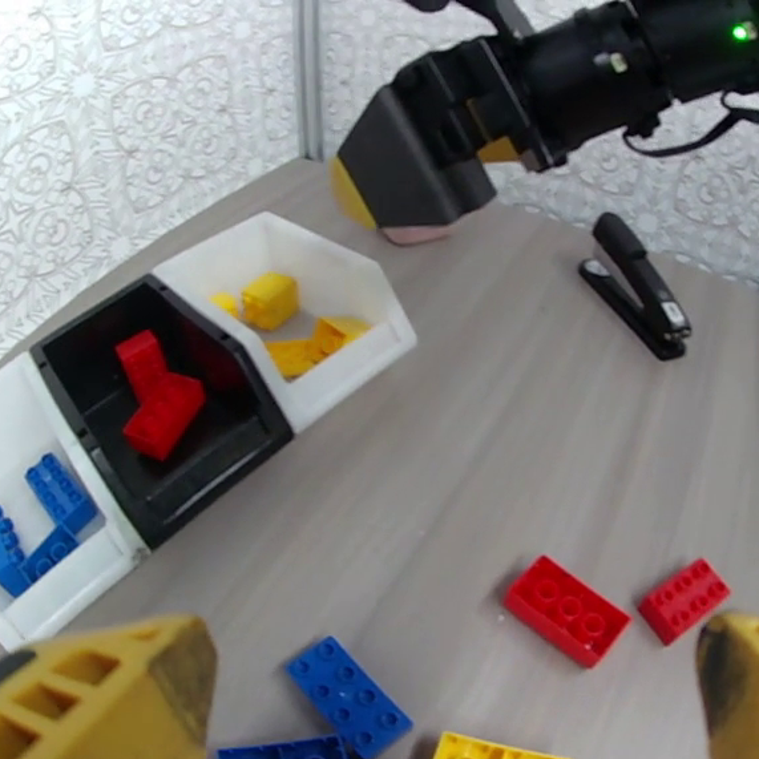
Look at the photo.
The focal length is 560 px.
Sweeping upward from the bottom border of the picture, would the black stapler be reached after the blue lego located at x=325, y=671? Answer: yes
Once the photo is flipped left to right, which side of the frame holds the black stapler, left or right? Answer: left
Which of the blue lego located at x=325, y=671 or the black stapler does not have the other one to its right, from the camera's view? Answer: the black stapler
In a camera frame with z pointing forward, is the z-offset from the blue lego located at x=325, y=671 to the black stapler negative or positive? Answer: positive
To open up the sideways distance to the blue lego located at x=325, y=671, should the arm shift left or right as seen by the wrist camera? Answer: right
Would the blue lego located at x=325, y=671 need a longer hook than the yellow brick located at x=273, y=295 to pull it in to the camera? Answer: no
